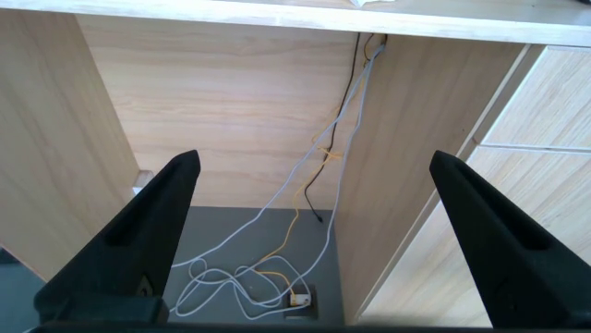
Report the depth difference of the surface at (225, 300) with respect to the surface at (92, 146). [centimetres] Around 21.0 centimeters, I think.
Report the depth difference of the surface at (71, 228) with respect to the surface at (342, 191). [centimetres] Around -34.5 centimeters, I think.
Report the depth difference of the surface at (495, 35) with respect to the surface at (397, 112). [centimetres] Around -36.2 centimeters, I think.
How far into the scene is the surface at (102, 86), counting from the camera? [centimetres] It's about 83.6 centimeters away.
